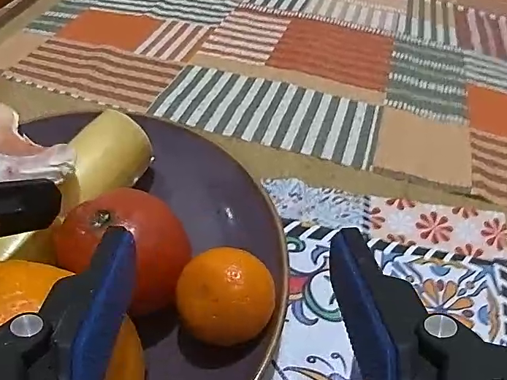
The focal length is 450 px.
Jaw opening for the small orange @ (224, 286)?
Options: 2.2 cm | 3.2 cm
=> 3.2 cm
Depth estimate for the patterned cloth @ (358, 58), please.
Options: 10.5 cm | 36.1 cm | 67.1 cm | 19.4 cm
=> 67.1 cm
